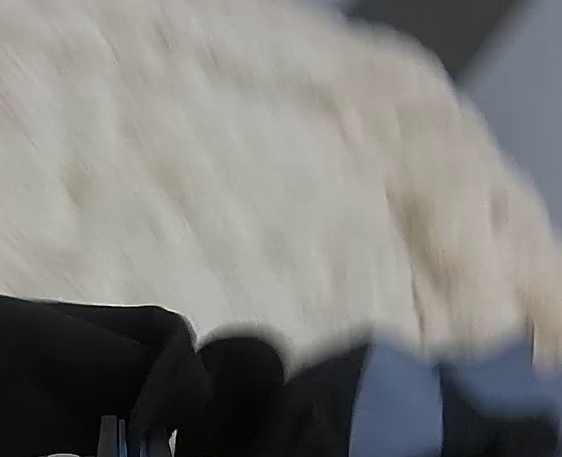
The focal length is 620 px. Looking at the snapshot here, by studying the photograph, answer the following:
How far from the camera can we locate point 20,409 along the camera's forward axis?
192 mm

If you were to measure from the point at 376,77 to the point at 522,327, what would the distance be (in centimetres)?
45.1

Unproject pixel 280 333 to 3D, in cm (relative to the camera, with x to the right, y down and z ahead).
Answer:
(0.0, 6.3, 37.2)

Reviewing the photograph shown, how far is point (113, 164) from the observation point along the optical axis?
0.40 metres

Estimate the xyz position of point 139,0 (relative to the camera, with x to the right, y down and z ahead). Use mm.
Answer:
(-134, -237, 601)

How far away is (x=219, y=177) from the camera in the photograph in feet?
1.54

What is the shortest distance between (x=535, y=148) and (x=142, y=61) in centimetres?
208.6

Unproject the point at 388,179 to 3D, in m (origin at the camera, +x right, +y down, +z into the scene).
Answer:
(0.131, -0.060, 0.751)

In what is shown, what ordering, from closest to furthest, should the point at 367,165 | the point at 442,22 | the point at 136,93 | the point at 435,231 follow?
the point at 136,93, the point at 435,231, the point at 367,165, the point at 442,22

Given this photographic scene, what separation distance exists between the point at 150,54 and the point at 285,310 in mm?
272

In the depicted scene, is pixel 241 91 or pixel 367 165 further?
pixel 367 165

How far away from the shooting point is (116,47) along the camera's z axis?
19.53 inches

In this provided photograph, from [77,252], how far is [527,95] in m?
2.36

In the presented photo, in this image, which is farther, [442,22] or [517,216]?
[442,22]

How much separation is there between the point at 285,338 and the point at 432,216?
1.100 feet

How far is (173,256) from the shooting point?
0.37 metres

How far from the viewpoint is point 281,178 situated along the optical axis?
1.790ft

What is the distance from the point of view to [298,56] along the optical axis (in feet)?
2.53

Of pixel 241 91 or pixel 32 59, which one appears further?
pixel 241 91

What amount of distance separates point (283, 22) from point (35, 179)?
600mm

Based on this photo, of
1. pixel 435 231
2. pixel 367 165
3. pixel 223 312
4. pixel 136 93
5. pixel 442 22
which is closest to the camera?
pixel 223 312

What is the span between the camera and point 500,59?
7.984ft

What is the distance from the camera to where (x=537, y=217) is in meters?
0.79
